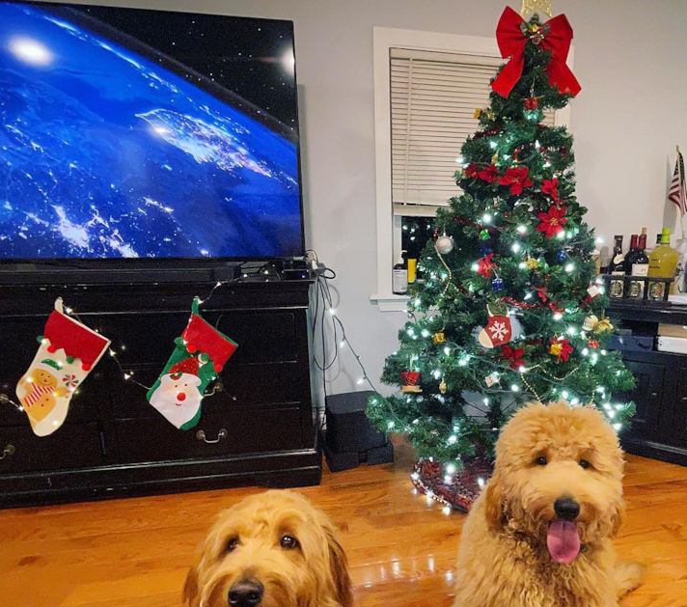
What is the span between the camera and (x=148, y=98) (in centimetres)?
200

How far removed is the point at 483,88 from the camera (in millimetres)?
2549

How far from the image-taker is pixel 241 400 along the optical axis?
1943 millimetres

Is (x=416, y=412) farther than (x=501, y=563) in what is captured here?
Yes

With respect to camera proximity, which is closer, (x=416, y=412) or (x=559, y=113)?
(x=416, y=412)

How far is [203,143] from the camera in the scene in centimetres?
204

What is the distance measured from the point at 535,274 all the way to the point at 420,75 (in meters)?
1.41

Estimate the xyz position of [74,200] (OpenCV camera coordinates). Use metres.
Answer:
(-1.19, -0.45, 1.98)

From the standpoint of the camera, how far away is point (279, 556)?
73 cm

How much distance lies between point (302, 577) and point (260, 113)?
191 centimetres

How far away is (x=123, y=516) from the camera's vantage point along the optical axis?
6.02 feet

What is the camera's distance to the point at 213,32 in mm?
1999

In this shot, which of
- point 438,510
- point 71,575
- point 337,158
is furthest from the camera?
point 337,158

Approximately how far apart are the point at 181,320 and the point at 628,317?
7.36ft

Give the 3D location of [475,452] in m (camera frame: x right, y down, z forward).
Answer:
(0.58, 0.66, 1.82)

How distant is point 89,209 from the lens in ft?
6.55

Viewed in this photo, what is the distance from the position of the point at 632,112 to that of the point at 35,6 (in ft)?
10.2

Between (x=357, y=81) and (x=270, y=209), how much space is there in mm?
929

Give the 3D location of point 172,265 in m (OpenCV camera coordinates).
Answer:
(-0.85, -0.18, 2.18)

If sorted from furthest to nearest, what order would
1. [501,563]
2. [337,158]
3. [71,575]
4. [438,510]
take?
1. [337,158]
2. [438,510]
3. [71,575]
4. [501,563]

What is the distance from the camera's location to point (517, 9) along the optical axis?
98.8 inches

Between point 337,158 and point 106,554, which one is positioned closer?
point 106,554

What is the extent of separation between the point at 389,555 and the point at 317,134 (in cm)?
209
